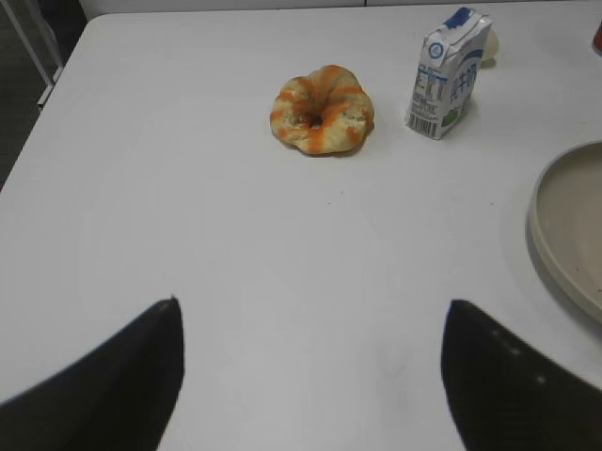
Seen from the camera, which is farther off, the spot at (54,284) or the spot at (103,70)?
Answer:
The spot at (103,70)
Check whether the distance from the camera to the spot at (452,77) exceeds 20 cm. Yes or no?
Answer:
Yes
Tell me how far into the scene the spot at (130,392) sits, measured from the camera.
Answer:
8.9 cm
